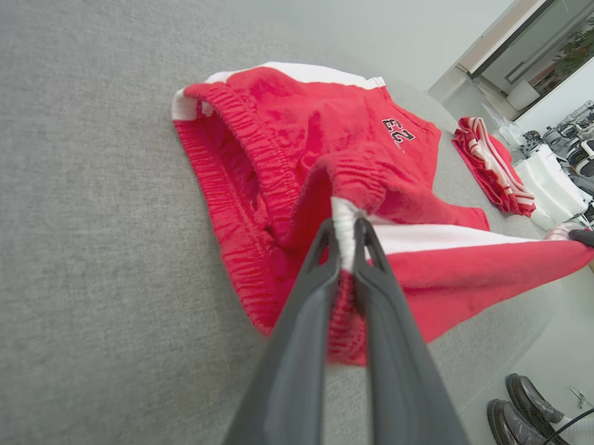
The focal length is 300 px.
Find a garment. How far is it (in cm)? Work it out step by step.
Pixel: (483, 152)
Endpoints: (461, 118), (524, 215)
Span in the image = √((524 − 461)² + (215 − 118)²) = 116 px
Real span ≈ 18.2 cm
Depth = focal length × real span ÷ span in the image = 300 × 18.2 ÷ 116 = 47.1 cm
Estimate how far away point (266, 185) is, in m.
0.15
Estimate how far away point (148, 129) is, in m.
0.16
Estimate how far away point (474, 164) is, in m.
0.48
